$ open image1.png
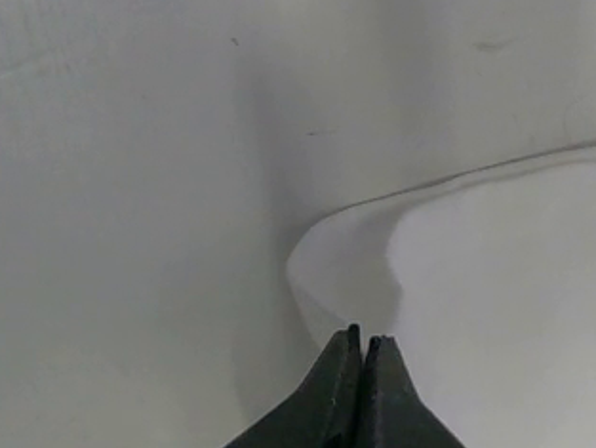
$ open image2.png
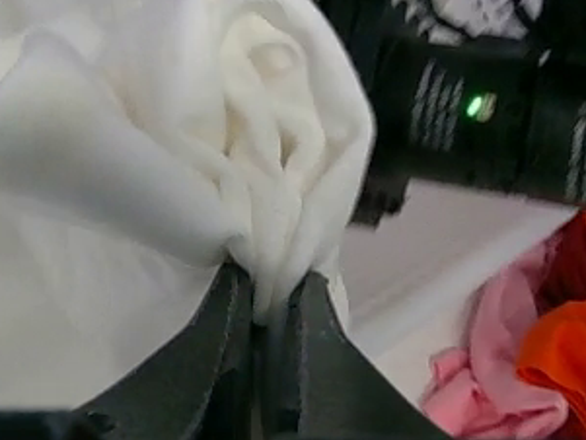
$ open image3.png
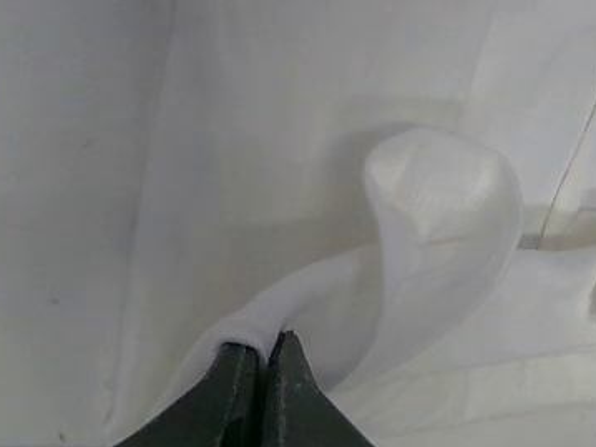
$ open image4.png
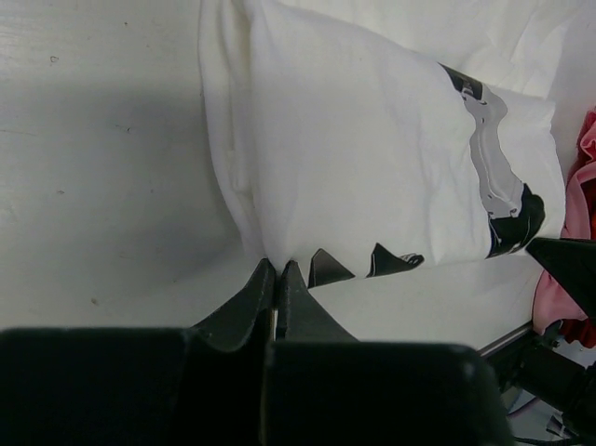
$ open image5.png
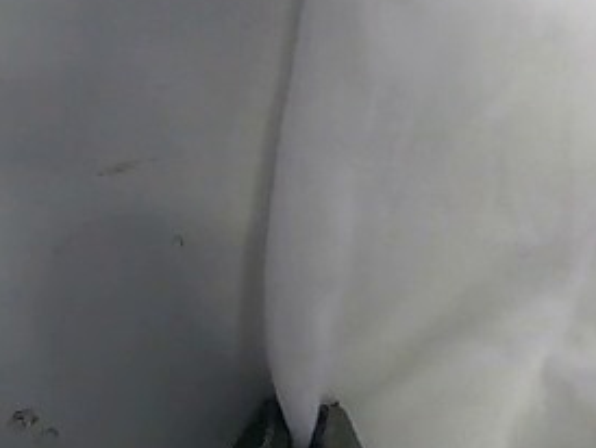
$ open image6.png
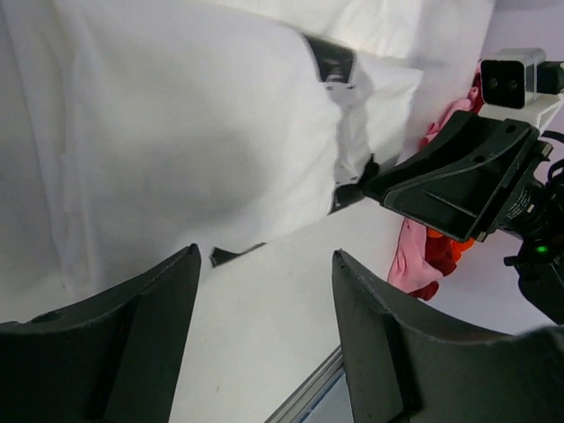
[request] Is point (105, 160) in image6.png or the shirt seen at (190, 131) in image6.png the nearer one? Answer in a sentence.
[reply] Point (105, 160) in image6.png is nearer.
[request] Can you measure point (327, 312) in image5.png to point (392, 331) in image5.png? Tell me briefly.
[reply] About 15 mm.
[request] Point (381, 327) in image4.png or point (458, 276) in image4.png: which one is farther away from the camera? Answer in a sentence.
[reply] Point (458, 276) in image4.png sits farther back.
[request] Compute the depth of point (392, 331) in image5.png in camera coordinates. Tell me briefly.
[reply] Maybe 146 mm.
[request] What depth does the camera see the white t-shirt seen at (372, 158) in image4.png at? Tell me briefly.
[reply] Roughly 178 mm.
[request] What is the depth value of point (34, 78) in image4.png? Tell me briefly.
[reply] About 126 mm from the camera.
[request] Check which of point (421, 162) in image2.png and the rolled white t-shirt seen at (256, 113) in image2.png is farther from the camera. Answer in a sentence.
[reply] Point (421, 162) in image2.png is the farther one.
